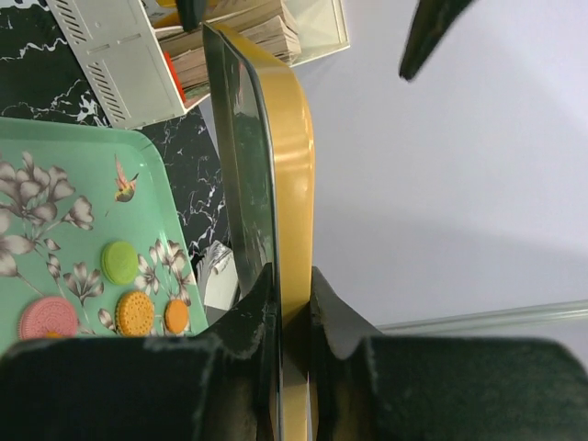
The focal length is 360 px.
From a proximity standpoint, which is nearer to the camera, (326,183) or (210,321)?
(210,321)

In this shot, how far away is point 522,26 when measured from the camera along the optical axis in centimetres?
51.2

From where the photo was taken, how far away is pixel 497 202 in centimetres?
64.9

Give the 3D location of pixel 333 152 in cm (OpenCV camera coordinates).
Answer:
(6.5, -12.7, 64.3)

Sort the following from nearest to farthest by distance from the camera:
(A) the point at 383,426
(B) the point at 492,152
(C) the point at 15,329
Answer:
(A) the point at 383,426 → (C) the point at 15,329 → (B) the point at 492,152

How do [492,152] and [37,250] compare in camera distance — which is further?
[492,152]

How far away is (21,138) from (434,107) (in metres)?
0.545

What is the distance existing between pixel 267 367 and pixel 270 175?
0.139ft

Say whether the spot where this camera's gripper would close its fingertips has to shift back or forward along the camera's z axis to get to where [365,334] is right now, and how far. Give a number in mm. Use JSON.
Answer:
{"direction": "back", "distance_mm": 72}

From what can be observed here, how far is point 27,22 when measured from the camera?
314 mm

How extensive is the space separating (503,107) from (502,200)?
0.551 ft

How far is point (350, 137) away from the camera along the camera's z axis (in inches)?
24.58

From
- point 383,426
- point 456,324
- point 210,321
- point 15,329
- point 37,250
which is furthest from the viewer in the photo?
point 456,324

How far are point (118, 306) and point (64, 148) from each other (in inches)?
6.12

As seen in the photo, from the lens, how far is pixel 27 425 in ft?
0.096

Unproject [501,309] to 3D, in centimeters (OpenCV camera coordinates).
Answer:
(43.9, 18.3, 76.9)

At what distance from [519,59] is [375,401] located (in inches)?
25.69

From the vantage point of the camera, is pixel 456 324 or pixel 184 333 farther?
pixel 456 324

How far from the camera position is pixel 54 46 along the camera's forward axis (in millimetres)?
339

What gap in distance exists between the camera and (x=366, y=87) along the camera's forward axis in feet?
1.899

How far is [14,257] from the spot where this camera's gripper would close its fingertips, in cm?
23.3

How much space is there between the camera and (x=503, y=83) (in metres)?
0.551

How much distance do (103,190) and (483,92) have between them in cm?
55.6

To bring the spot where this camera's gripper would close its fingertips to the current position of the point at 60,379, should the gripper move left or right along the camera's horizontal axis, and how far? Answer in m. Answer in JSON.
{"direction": "left", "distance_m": 0.019}

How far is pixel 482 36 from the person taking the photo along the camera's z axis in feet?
1.716

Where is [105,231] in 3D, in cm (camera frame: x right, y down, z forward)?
(-19.0, 0.7, 35.2)

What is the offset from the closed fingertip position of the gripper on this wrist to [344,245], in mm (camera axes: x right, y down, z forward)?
(99, 25, 592)
